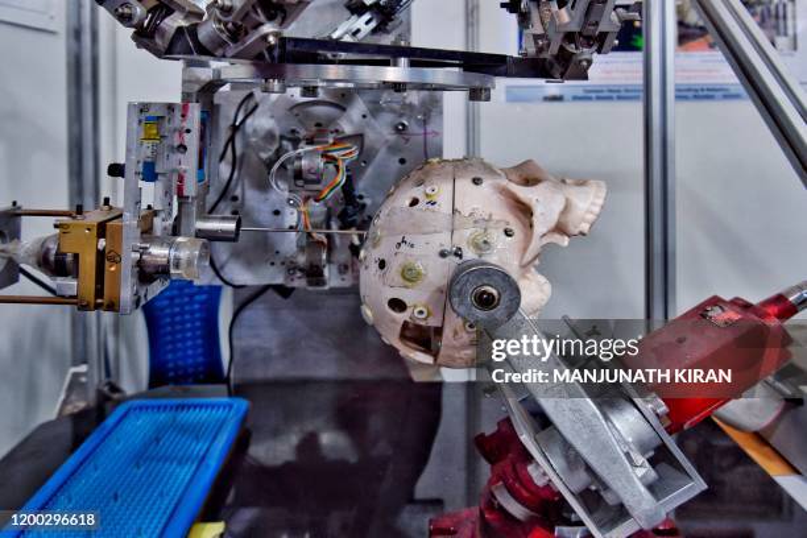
<question>Depth-wise, which is further back, the human skull model at pixel (458, 236) or the black cable at pixel (232, 331)?</question>
<answer>The black cable.</answer>
<question>In this photo, does the metal rod at pixel (303, 231) lie less than 2 meters from the point the shot was taken from? True or false?</question>
<answer>True.</answer>
<question>Which is closer to the camera if you compare point (678, 364) and point (115, 137)?</question>
<answer>Point (678, 364).</answer>
<question>Please determine how far apart the red machine part at pixel (716, 351) and point (678, 364) are.</question>
<answer>0.027 meters.</answer>
<question>What is the direct line distance between the metal rod at pixel (303, 231) and the black cable at pixel (232, 331)?</question>
<answer>0.227 meters.</answer>
<question>I want the one farther from the camera, point (720, 111) or point (401, 224).</question>
<answer>Point (720, 111).</answer>
<question>Say whether the red machine part at pixel (716, 351) is located less than 0.2 meters from the camera that shot this. True or false?</question>
<answer>False.</answer>
